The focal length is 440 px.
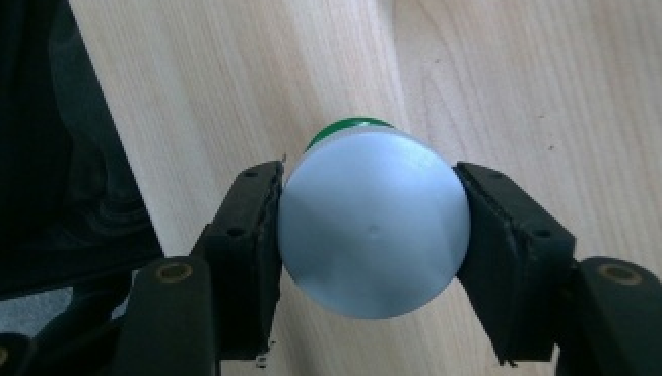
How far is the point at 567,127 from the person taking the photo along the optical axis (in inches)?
7.33

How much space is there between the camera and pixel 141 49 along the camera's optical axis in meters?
0.184

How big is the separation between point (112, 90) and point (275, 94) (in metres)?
0.070

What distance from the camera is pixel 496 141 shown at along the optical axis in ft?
0.615

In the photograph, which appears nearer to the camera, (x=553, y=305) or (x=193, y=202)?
(x=553, y=305)

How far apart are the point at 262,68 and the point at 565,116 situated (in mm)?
130

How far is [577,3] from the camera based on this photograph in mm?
178

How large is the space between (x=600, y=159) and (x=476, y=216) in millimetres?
134

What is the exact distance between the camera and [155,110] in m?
0.188

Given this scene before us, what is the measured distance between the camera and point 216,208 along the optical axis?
19.4cm

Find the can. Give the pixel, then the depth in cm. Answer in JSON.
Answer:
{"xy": [372, 230], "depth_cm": 8.5}

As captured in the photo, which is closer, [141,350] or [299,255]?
[141,350]

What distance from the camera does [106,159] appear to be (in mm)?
284

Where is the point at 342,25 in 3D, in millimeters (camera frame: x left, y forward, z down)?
(-5, 181, -68)

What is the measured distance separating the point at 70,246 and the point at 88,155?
109 mm

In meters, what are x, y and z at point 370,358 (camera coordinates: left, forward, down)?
(-0.018, 0.204, 0.077)

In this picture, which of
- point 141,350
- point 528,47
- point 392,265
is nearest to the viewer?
point 141,350

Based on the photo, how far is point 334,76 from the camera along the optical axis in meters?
0.184
